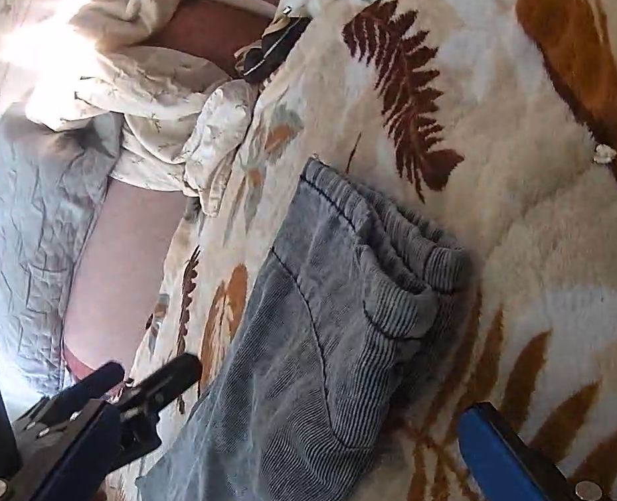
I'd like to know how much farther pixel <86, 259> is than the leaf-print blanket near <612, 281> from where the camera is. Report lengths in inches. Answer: 23.0 inches
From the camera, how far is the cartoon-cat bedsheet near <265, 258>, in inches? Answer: Not visible
